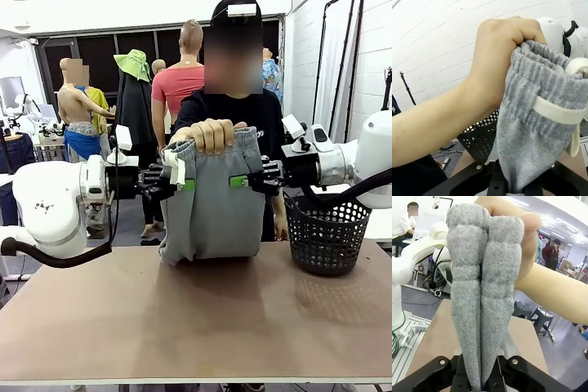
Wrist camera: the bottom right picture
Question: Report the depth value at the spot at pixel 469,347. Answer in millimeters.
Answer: 77 mm

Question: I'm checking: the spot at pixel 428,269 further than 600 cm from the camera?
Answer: Nope

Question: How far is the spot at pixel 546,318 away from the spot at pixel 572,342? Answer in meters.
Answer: 0.964 m

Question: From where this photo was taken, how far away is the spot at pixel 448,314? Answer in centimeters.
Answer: 76.0 cm

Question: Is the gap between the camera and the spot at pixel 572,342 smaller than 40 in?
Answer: Nope

